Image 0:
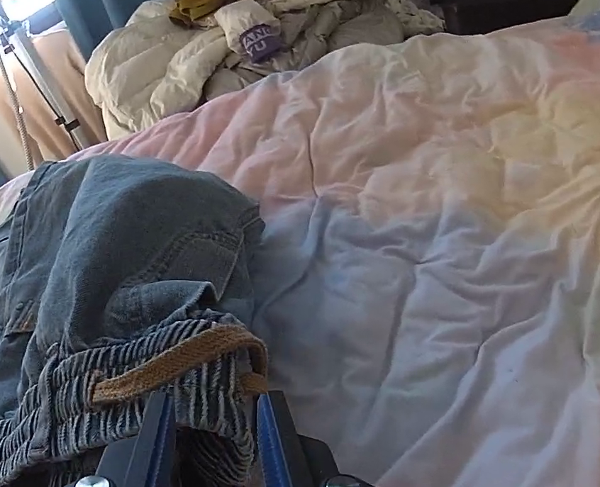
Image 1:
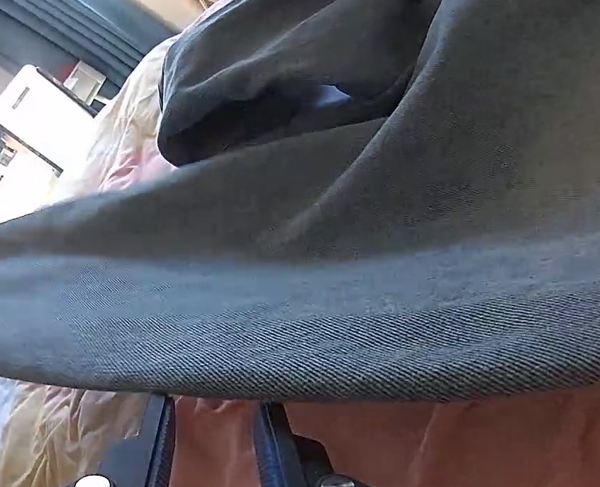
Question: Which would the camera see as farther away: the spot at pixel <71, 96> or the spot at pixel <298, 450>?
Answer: the spot at pixel <71, 96>

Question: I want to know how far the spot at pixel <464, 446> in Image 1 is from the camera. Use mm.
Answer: around 141mm

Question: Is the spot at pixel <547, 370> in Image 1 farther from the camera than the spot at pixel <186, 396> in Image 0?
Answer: no

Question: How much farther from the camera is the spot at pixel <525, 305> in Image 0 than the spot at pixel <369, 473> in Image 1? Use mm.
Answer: 119mm

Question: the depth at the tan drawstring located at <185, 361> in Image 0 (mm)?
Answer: around 153mm

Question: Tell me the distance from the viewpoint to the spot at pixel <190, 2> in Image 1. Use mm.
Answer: around 1504mm

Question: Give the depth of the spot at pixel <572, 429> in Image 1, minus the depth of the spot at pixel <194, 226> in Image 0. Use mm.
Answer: -149mm

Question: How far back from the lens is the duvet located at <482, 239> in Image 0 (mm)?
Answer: around 328mm

